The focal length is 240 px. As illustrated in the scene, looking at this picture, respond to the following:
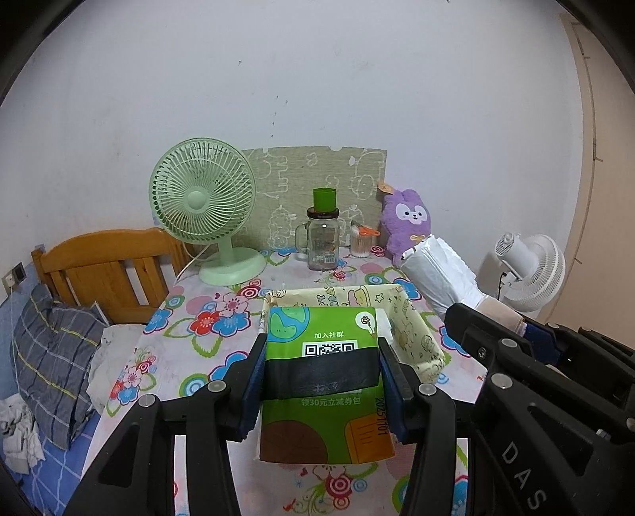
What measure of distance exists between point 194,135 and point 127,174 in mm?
250

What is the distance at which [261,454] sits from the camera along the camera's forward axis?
0.073 meters

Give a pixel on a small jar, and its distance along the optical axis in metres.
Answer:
[361,244], 0.619 metres

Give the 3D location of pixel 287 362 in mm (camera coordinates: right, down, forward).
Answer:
(-13, 35, 95)

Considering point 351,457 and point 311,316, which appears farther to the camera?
point 311,316

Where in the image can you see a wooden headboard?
(106, 270)

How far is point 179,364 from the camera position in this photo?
1.055ft

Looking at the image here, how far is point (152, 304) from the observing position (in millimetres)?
707

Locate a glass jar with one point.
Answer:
(322, 237)

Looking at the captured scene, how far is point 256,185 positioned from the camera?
59.6 centimetres

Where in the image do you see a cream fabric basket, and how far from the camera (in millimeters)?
[417,333], 275 millimeters

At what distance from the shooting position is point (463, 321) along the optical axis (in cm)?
10.1

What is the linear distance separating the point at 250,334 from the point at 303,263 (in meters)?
0.265

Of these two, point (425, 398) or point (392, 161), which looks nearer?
point (425, 398)

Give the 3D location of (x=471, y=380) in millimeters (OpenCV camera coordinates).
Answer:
(226, 155, 291)

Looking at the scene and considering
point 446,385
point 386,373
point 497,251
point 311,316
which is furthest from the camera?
point 497,251

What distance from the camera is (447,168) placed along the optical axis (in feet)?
1.981

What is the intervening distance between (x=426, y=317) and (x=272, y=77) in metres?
0.653

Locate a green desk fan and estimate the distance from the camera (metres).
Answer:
(204,210), 0.389 metres

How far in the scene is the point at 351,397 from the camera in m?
0.086

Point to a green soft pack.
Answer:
[324,381]

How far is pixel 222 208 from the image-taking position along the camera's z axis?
403 mm

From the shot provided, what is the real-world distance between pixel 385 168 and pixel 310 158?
205 mm
